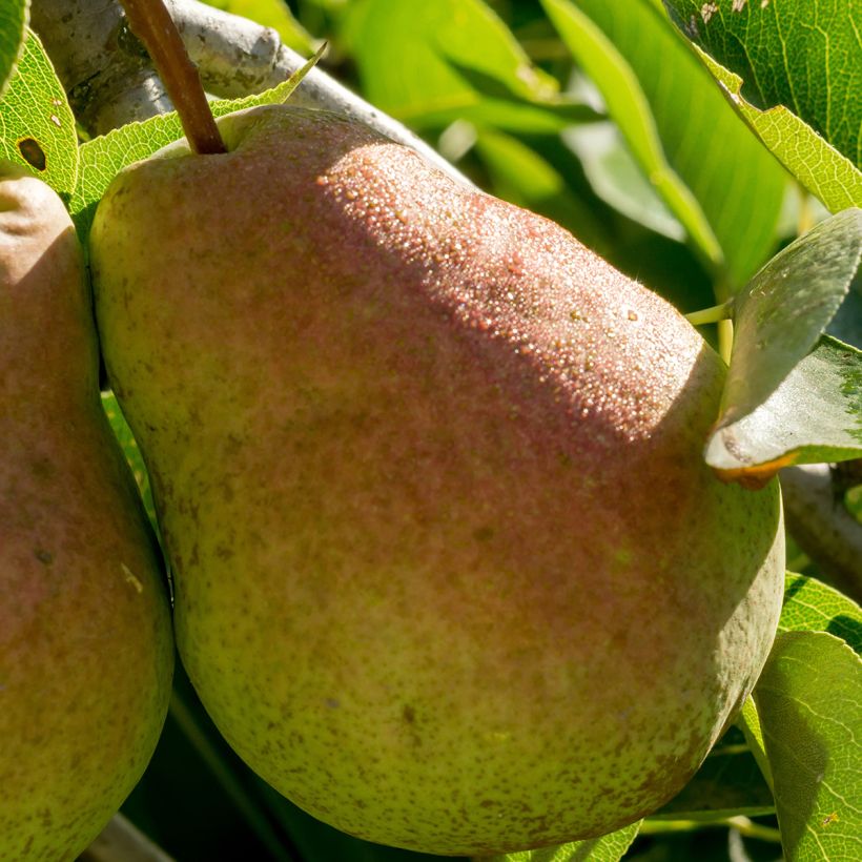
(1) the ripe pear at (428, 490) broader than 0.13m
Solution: no
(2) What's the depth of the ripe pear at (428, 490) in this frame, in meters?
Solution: 0.219
